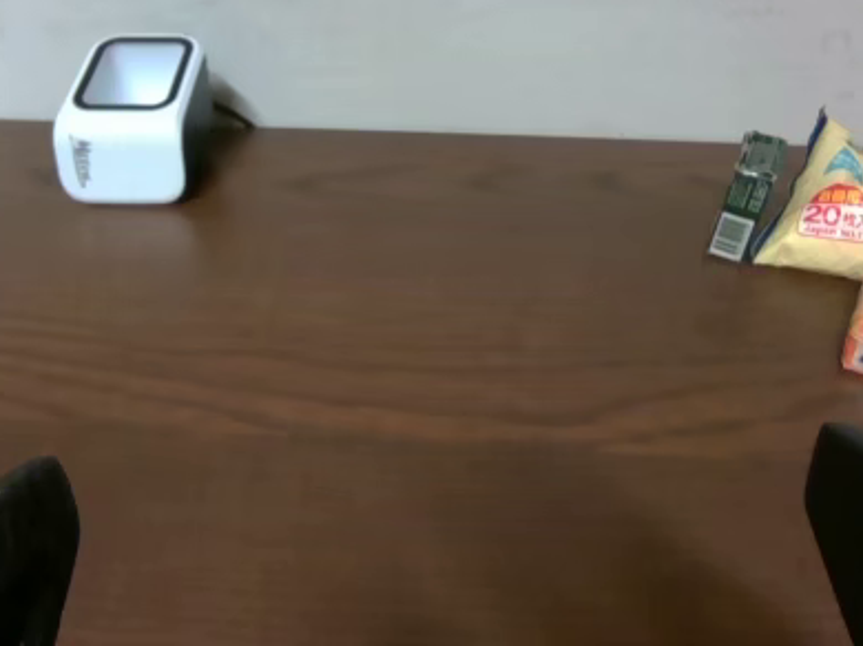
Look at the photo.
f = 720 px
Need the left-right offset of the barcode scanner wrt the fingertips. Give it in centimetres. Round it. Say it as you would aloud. Left nineteen centimetres.
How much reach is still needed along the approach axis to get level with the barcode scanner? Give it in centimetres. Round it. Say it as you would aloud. Thirty-eight centimetres.
